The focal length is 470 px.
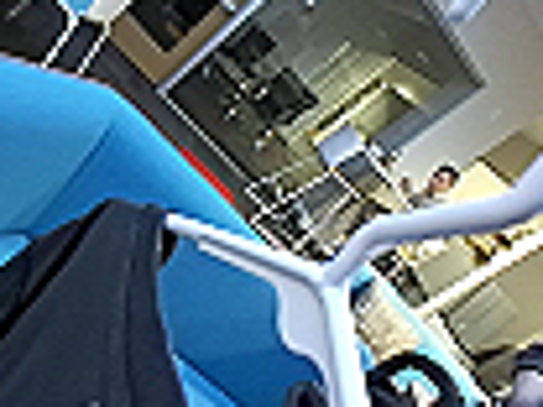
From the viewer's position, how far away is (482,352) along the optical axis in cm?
429.4

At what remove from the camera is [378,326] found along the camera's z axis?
188.3 centimetres

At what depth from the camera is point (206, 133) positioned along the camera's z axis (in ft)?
13.000

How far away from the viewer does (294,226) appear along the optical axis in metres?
3.857

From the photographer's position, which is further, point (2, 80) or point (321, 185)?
point (321, 185)

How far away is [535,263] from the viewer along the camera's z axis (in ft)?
14.435

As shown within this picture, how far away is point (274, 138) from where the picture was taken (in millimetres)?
4311

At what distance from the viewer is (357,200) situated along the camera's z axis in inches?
143.84

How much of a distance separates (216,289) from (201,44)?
3055 millimetres

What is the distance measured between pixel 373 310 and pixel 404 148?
2.391 meters

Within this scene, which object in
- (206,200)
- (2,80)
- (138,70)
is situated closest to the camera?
(2,80)

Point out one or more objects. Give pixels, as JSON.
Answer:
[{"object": "hanger", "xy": [331, 289]}, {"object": "garment", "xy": [54, 341]}]

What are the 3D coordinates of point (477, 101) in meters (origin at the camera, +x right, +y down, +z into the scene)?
(1.666, -0.827, 3.916)

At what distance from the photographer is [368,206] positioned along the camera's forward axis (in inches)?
142.55

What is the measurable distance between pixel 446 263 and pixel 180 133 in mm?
2897

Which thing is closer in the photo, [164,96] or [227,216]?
[227,216]

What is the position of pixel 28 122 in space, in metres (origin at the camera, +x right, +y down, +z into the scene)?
(-0.374, -0.125, 0.697)

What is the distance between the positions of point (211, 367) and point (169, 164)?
0.491 metres
